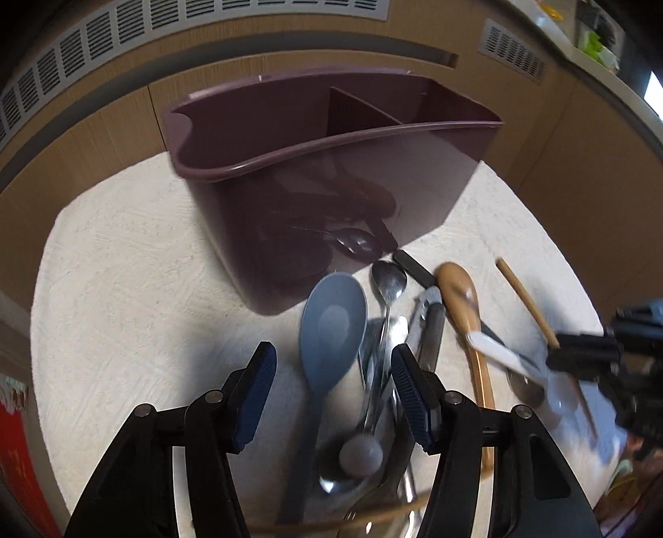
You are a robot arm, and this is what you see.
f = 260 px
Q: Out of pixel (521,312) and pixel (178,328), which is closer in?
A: pixel (178,328)
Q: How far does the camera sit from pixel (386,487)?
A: approx. 99 mm
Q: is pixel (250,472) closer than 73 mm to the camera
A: no
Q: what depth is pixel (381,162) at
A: approx. 92 mm
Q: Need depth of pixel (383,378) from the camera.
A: approx. 133 mm
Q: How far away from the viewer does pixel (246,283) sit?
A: approx. 117 mm
